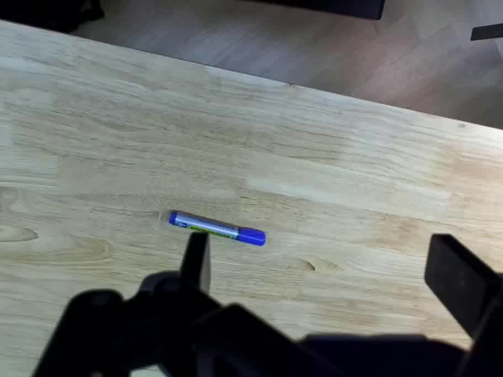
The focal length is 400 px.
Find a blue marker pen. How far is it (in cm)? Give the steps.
Location: (183, 219)
Opposite edges: (169, 216), (265, 239)
Apparent span = sqrt((265 - 169)^2 + (239 - 216)^2) = 99 px
True span: about 12.8 cm
Depth = focal length * true span / apparent span = 400 * 12.8 / 99 = 51.7 cm
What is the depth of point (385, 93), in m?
1.368
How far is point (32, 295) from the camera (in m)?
0.550
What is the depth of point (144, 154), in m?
0.496
